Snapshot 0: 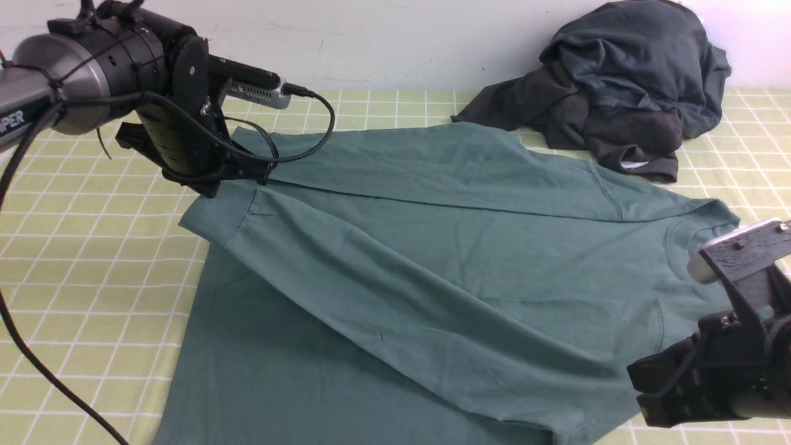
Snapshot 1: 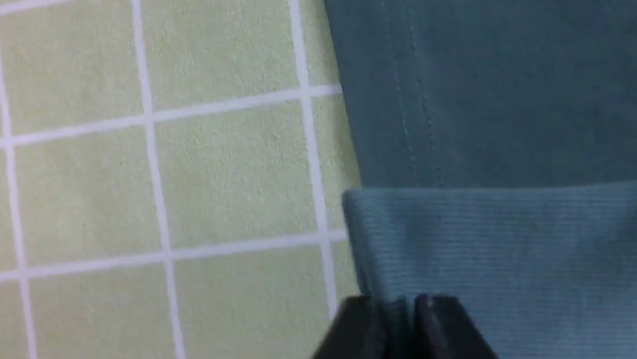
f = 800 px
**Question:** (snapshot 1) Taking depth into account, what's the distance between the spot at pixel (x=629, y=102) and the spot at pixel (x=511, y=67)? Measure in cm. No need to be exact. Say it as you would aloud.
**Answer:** Three centimetres

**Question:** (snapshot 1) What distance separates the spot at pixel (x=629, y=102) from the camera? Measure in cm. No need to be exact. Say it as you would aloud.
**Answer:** Eighteen centimetres

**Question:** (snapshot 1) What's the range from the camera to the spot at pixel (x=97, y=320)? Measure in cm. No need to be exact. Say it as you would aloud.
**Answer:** Twenty-four centimetres

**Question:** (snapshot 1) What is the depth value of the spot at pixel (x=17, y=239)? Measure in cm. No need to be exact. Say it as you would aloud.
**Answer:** Twenty-five centimetres

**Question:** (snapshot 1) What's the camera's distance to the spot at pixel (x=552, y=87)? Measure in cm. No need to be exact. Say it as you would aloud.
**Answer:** Nineteen centimetres

